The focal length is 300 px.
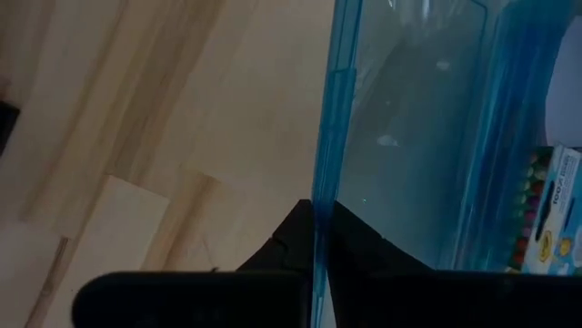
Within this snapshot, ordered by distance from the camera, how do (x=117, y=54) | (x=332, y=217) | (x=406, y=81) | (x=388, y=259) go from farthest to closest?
(x=406, y=81) > (x=117, y=54) > (x=332, y=217) > (x=388, y=259)

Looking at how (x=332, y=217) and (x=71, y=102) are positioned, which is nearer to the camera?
(x=332, y=217)

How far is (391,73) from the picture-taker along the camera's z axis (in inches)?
7.70

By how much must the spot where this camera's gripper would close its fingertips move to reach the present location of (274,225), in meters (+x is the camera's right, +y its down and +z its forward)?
(-0.023, 0.021, 0.095)

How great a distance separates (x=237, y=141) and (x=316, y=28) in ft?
0.287

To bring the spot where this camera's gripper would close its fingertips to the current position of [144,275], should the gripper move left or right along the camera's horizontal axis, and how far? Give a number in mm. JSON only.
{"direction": "left", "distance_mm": 28}

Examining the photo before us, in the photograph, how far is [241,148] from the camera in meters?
0.193

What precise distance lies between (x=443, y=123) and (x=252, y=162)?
0.136 m

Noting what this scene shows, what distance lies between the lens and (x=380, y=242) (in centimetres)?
7.3

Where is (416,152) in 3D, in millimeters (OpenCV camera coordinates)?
(87, -10, 207)

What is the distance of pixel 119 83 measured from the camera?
17.7cm

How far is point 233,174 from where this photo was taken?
0.195 m

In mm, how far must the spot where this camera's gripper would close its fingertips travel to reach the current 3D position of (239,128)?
102

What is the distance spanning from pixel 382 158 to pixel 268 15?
11.9 cm

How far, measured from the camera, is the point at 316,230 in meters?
0.090

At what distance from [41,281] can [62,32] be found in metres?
0.158

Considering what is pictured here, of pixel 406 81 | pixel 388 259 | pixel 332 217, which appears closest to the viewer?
pixel 388 259

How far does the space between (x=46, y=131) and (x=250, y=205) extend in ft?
0.431

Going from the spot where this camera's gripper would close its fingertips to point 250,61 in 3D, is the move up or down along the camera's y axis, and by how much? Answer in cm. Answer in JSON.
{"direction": "up", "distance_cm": 8.5}

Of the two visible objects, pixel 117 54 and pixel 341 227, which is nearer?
pixel 341 227

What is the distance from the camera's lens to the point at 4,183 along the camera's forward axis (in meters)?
0.178

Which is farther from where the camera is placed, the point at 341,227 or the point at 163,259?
the point at 163,259

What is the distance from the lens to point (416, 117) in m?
0.204

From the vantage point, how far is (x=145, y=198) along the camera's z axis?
0.625 ft

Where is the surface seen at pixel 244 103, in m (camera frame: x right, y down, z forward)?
(-0.031, -0.041, 0.188)

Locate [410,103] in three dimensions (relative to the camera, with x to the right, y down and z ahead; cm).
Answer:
(8.1, -4.4, 20.1)
